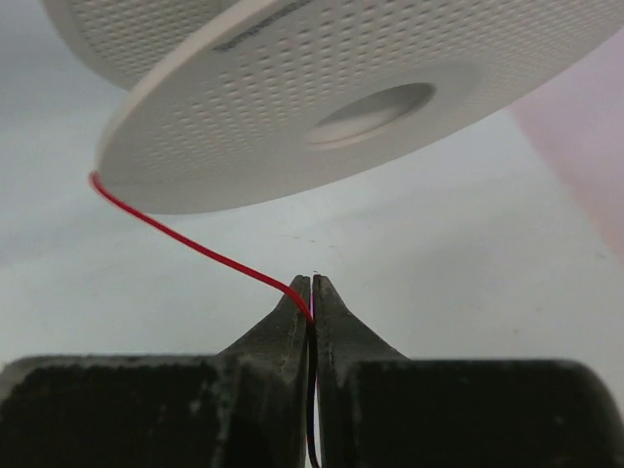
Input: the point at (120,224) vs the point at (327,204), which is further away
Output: the point at (327,204)
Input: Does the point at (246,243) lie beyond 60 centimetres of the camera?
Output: no
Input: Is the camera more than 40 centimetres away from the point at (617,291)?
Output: yes
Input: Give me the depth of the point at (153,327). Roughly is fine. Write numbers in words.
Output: twenty-nine centimetres
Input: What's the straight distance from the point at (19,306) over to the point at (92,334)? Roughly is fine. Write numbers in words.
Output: five centimetres
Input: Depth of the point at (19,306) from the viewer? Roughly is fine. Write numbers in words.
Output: twenty-six centimetres
